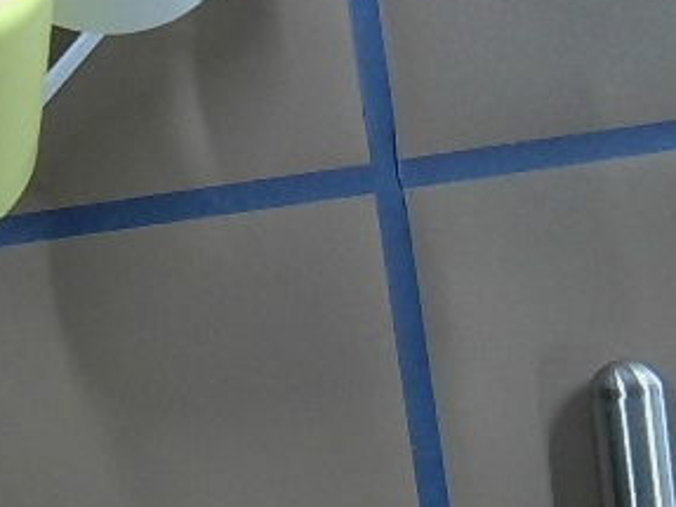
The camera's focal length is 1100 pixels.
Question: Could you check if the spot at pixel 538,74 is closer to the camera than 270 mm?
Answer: no

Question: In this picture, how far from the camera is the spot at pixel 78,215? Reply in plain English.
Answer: It's about 357 mm away.

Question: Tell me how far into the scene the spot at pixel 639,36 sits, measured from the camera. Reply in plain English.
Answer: Around 378 mm.

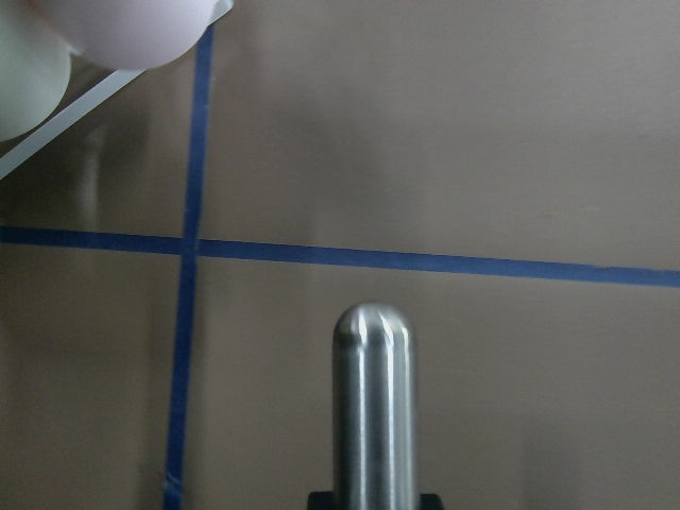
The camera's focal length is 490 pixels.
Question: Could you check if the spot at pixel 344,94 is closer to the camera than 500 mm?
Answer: yes

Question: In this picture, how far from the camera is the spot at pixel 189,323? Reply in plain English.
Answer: It's about 282 mm away.

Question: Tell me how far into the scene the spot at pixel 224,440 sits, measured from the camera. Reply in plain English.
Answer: Around 277 mm.

